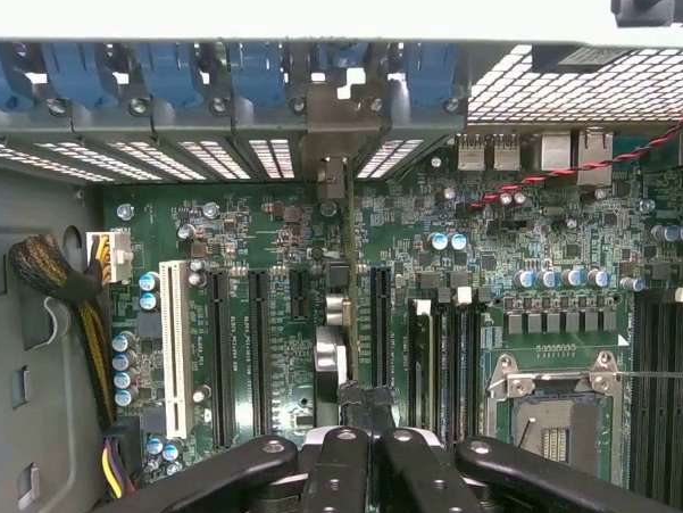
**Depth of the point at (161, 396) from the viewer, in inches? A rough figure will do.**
approximately 9 in

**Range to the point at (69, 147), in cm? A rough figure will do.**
approximately 13 cm

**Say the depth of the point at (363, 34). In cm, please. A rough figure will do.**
approximately 8 cm

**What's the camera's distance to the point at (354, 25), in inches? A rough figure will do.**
approximately 3 in

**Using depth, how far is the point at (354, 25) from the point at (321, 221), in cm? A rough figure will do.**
approximately 15 cm

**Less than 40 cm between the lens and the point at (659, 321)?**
yes

